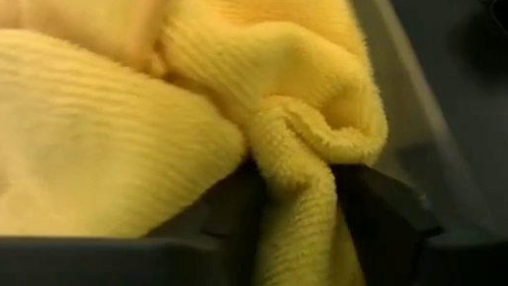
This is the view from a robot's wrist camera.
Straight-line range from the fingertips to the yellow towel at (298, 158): 24 mm.
